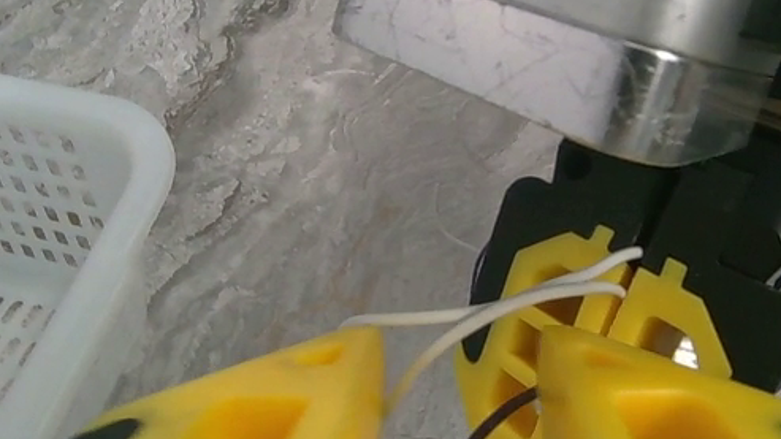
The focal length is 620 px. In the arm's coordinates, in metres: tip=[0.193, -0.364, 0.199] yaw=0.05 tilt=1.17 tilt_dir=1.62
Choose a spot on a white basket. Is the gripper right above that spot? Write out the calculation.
White basket: at (54, 175)
Going straight down, the gripper lands at: (459, 427)
Offset right in the picture ≈ -0.158 m
Offset up in the picture ≈ 0.109 m
Picture right, in the arm's axes = (cos(yaw), sin(yaw)) = (cos(0.05), sin(0.05)) = (0.999, 0.050)
Picture up, in the arm's axes = (-sin(yaw), cos(yaw)) = (-0.050, 0.999)
Move = offset right · picture right + offset up · picture up = -0.158 · (0.999, 0.050) + 0.109 · (-0.050, 0.999) = (-0.163, 0.101) m
New position = tip + move = (0.193, -0.364) + (-0.163, 0.101) = (0.030, -0.263) m
Length of the move = √((-0.163)² + 0.101²) = 0.192 m
Lined up (within 0.02 m)? 0.192 ≥ 0.02, so no
